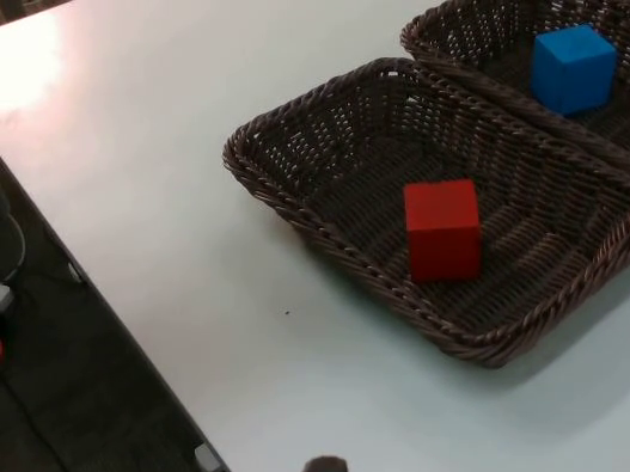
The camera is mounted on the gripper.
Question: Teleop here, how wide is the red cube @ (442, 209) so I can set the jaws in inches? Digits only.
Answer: 2

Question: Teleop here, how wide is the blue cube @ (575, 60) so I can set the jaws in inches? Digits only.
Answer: 3

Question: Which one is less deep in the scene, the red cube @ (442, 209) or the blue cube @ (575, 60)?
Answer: red cube

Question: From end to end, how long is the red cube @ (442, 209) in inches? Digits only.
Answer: 3

